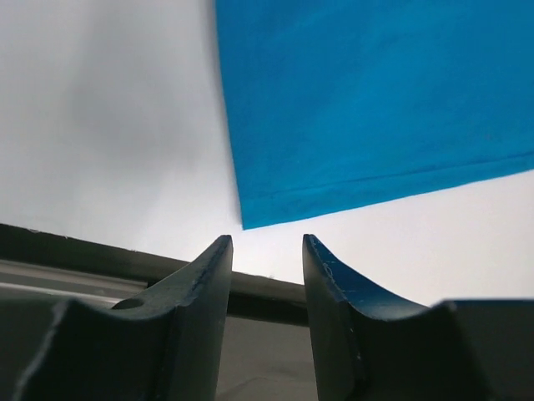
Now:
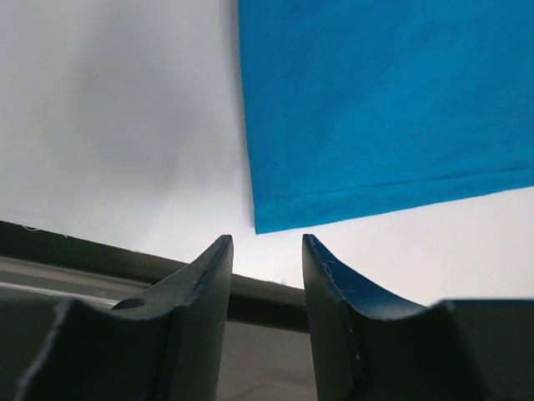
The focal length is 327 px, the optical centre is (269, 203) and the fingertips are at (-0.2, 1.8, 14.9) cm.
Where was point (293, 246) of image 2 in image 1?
[278, 240]
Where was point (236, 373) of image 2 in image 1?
[231, 368]
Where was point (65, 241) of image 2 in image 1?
[65, 242]
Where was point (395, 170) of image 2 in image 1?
[369, 166]
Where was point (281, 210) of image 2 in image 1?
[265, 207]
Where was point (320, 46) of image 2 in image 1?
[291, 51]
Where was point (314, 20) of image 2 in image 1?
[285, 28]
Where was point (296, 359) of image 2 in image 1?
[289, 352]
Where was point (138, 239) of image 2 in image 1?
[133, 238]
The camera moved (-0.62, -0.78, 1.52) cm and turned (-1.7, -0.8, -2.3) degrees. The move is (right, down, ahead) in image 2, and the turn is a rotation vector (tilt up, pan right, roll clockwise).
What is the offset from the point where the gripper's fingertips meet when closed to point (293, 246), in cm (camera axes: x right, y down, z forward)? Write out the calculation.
Match in image 1: (278, 240)
Lens distortion: small
Corrected for the turn = (278, 240) rotated by (1.7, 0.8, 2.3) degrees = (281, 231)
Parallax in y = 231 - 246 = -15 px
Pixels from centre = 231 - 203 = 28 px
Depth = (focal length × move down - pixels from centre × move ahead) / parallax = (327 × (-0.78) - 28 × 1.52) / (-15) = (-255.06 - 42.56) / (-15) = -297.62 / (-15) = 19.8 cm
Right of the camera = (x - centre x) × depth / focal length = (293 - 269) × 19.8 / 327 = 1.5 cm
Down from the camera = (y - centre y) × depth / focal length = (246 - 203) × 19.8 / 327 = 2.6 cm
From the fingertips = (right, down, depth) - fingertips = (1.5, 2.6, 19.8) - (-0.2, 1.8, 14.9) = (1.7, 0.8, 4.9) cm
Is that point where the fingertips would close? no
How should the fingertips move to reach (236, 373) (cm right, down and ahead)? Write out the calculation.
Match in image 1: (231, 368)
Lens distortion: small
Corrected for the turn = (231, 368) rotated by (1.7, 0.8, 2.3) degrees = (230, 354)
Parallax in y = 354 - 373 = -19 px
Pixels from centre = 354 - 203 = 151 px
Depth = (focal length × move down - pixels from centre × move ahead) / parallax = (327 × (-0.78) - 151 × 1.52) / (-19) = (-255.06 - 229.52) / (-19) = -484.58 / (-19) = 25.5 cm
Right of the camera = (x - centre x) × depth / focal length = (236 - 269) × 25.5 / 327 = -2.6 cm
Down from the camera = (y - centre y) × depth / focal length = (373 - 203) × 25.5 / 327 = 13.3 cm
From the fingertips = (right, down, depth) - fingertips = (-2.6, 13.3, 25.5) - (-0.2, 1.8, 14.9) = (-2.4, 11.5, 10.6) cm
Is that point where the fingertips would close? no
